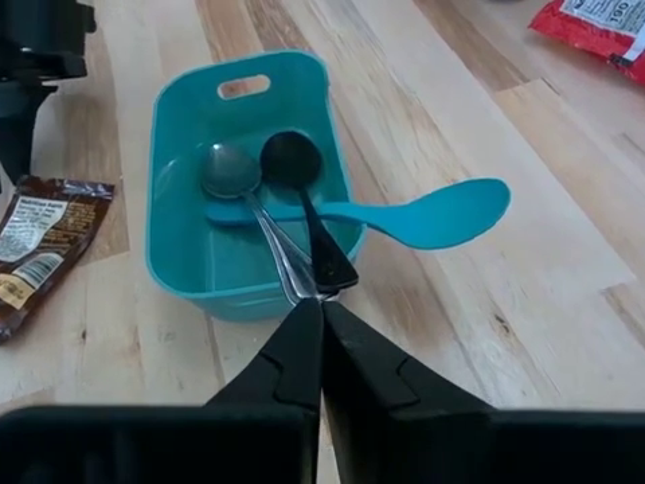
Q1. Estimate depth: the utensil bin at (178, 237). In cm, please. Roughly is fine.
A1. Around 23 cm.

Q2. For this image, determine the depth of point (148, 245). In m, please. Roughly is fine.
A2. Around 0.20 m.

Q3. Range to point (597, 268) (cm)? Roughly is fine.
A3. Around 24 cm.

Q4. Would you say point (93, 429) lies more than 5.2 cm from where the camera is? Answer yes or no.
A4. No.

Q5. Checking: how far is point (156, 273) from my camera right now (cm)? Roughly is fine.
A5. Around 19 cm.

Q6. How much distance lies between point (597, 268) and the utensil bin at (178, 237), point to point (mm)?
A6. Around 224 mm.

